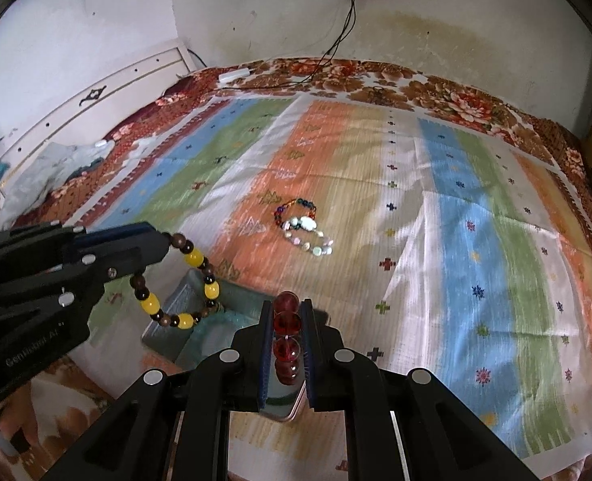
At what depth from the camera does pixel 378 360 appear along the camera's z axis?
208mm

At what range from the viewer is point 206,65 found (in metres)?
1.046

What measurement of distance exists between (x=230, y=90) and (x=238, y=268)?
0.846m

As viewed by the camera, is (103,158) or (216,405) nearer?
(216,405)

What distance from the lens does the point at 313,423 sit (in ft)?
0.572

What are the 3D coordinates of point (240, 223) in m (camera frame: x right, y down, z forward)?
(-0.081, -0.025, 0.356)

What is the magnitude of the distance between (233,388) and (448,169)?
0.536 meters

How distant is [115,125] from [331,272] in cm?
104.2

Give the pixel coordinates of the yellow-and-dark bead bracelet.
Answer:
(179,284)

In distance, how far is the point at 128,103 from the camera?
30.54 inches

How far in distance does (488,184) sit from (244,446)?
602 mm

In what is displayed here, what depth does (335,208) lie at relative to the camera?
368mm

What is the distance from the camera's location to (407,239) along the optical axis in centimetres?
31.7

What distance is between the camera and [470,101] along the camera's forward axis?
25.50 inches

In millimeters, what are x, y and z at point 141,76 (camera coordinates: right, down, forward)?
(-713, -779, 796)

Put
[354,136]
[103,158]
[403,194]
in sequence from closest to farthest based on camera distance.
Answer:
[403,194], [354,136], [103,158]

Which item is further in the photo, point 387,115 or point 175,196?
point 387,115

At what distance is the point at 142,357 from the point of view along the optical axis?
21.8 cm
